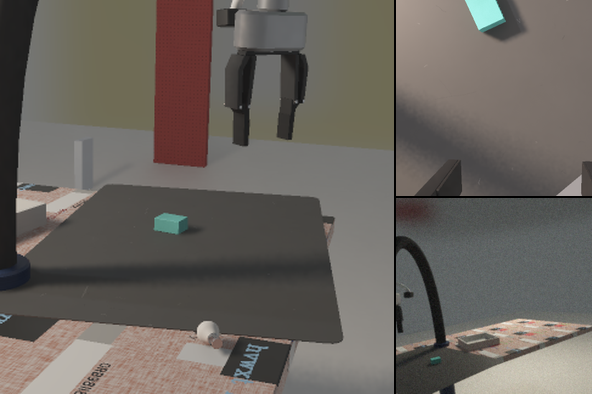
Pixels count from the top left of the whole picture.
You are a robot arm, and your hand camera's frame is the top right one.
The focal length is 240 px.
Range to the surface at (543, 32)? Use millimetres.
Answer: 288 millimetres
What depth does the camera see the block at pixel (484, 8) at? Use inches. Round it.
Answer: 11 inches
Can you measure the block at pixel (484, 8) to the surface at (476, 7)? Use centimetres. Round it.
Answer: 1 centimetre
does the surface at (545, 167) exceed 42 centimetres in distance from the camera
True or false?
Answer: false
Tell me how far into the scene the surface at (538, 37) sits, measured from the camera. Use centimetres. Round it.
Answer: 29 centimetres
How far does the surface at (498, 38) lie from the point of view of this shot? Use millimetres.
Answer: 298 millimetres
